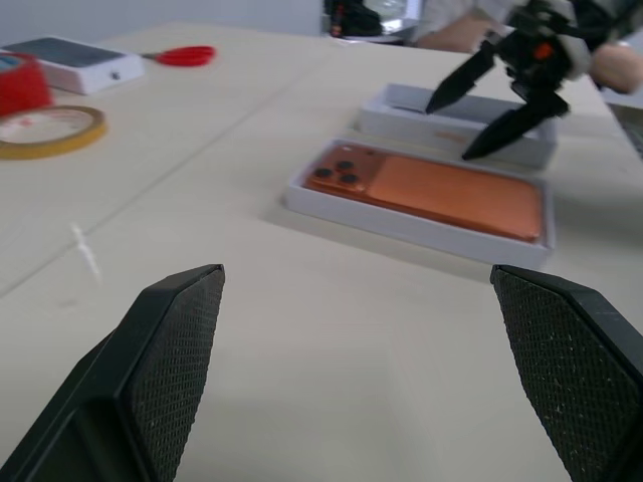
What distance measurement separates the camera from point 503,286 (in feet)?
0.316

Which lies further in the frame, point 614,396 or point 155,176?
point 155,176

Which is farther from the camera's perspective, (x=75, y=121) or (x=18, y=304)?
(x=75, y=121)

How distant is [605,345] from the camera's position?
63 millimetres

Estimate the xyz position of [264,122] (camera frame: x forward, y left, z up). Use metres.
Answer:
(0.411, 0.060, 0.125)

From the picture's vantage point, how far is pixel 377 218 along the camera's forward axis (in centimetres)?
26.2

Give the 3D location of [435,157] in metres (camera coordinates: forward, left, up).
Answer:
(0.362, -0.103, 0.078)

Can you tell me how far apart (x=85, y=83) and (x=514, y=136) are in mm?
473

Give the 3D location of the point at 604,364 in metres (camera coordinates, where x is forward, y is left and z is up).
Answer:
(0.062, -0.045, -0.020)

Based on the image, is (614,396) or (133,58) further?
(133,58)

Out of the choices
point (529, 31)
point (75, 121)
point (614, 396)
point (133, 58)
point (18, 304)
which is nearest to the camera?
point (614, 396)

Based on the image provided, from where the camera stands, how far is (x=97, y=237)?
0.843ft

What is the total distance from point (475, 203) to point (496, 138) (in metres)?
0.097

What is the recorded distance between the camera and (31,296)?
0.215 meters

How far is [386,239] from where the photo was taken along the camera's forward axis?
0.264 metres

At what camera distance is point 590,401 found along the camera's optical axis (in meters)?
0.066

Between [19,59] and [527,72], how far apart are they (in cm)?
50.4

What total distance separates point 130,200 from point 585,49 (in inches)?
13.55

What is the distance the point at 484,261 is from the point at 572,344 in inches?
7.35

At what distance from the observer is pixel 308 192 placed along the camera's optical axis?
10.71 inches

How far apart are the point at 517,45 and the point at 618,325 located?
0.974 feet

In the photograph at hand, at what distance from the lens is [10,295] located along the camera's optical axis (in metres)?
0.216

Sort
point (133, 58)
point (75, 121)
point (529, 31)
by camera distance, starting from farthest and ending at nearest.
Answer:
point (133, 58)
point (75, 121)
point (529, 31)
